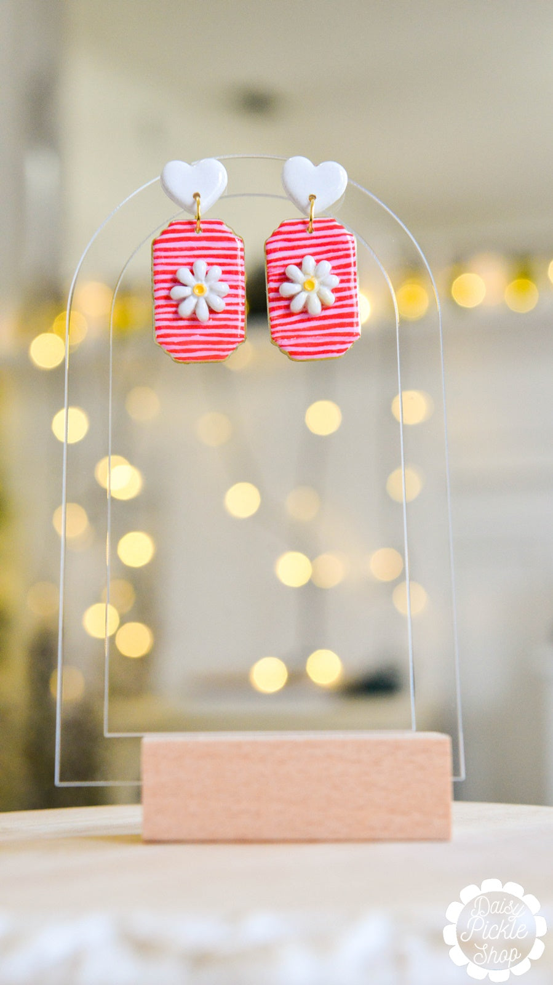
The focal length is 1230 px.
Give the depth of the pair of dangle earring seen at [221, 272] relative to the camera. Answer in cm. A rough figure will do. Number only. 28
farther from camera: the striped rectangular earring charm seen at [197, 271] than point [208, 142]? No.
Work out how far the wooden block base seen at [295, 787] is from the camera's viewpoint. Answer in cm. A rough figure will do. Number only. 25
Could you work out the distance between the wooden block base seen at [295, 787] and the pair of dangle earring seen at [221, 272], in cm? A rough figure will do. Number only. 12
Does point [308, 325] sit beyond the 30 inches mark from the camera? No.
